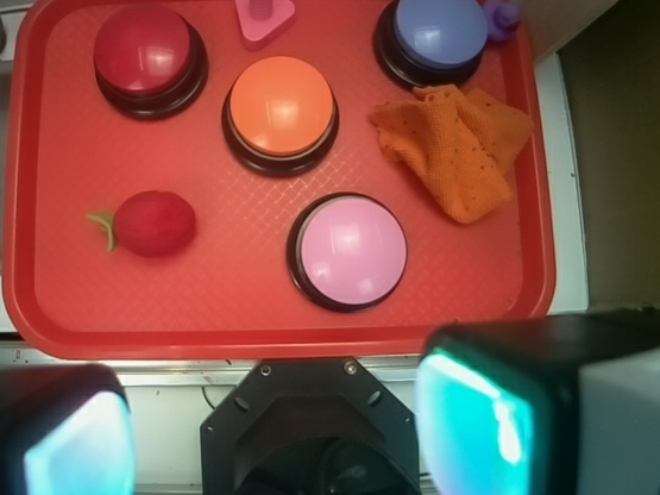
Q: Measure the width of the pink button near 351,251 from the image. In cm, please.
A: 8.4 centimetres
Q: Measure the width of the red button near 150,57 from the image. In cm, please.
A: 7.3 centimetres
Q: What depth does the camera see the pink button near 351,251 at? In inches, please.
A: 10.6 inches
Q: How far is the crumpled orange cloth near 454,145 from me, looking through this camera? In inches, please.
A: 10.7 inches
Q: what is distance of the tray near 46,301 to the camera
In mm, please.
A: 290 millimetres
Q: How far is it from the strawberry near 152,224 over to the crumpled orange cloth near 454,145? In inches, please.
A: 8.4 inches
